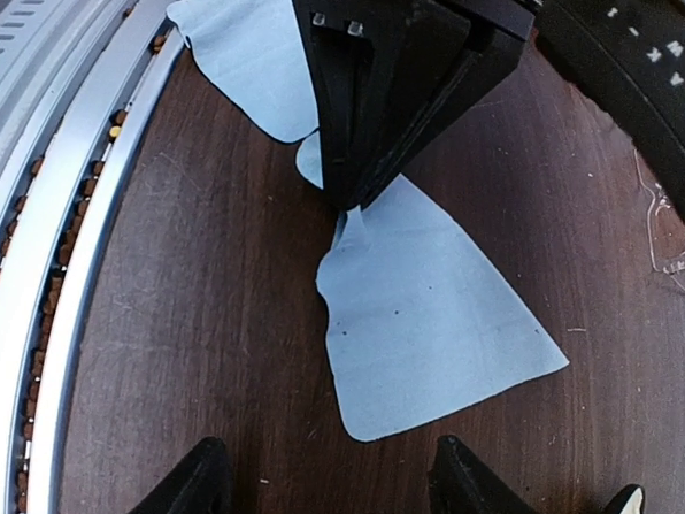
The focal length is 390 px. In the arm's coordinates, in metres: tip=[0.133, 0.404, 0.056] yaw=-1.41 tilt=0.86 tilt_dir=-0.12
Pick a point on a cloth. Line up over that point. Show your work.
Cloth: pixel (433, 309)
Where the gripper would land: (294, 443)
Offset right in the image ≈ 0.060 m
Offset up in the image ≈ 0.053 m
Image right, in the arm's axes = (cos(yaw), sin(yaw)) = (cos(-1.41), sin(-1.41)) = (0.160, -0.987)
Image up, in the arm's axes = (-sin(yaw), cos(yaw)) = (0.987, 0.160)
Move = offset right × image right + offset up × image up = 0.060 × (0.160, -0.987) + 0.053 × (0.987, 0.160) = (0.062, -0.051) m
Goal = tip + move = (0.133, 0.404) + (0.062, -0.051) = (0.195, 0.353) m
Length of the move = √(0.062² + (-0.051)²) = 0.080 m
Already lined up (within 0.02 m)? 0.080 ≥ 0.02, so no
